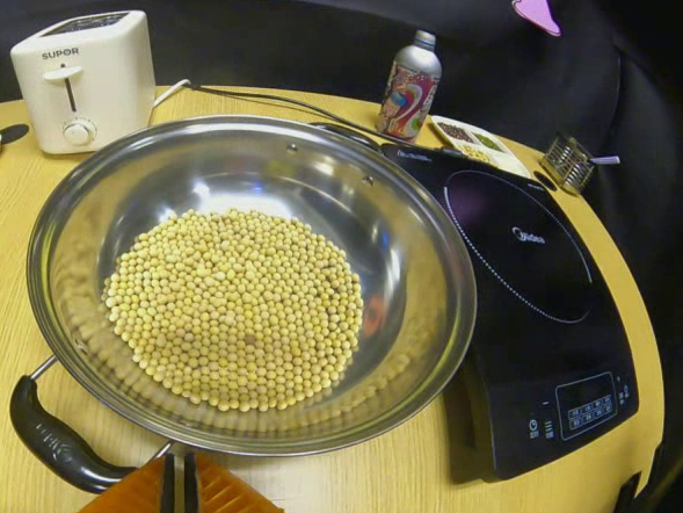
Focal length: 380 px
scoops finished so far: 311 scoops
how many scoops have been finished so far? 311 scoops have been finished so far.
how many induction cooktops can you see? there is one induction cooktop.
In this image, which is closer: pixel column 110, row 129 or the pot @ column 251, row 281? the pot @ column 251, row 281
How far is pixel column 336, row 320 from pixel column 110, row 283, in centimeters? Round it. approximately 15 centimetres
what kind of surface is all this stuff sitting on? it's all on a light yellowish wood-look table.
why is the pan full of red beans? they're pale yellow, not red.
